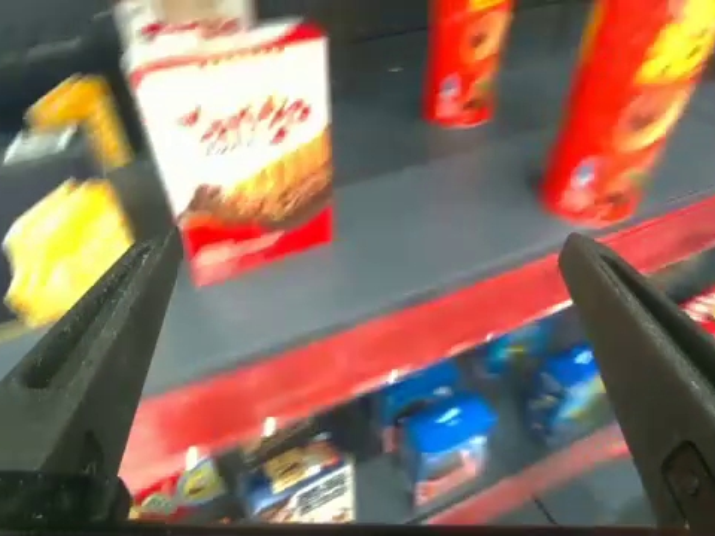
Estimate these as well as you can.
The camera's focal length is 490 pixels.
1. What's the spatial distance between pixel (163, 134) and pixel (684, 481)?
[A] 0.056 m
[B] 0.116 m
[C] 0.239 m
C
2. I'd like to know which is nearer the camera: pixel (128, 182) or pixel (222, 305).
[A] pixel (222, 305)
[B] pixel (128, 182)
A
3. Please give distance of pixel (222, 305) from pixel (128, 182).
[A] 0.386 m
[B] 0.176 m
B
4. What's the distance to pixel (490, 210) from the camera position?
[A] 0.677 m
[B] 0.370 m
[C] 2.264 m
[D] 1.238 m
B
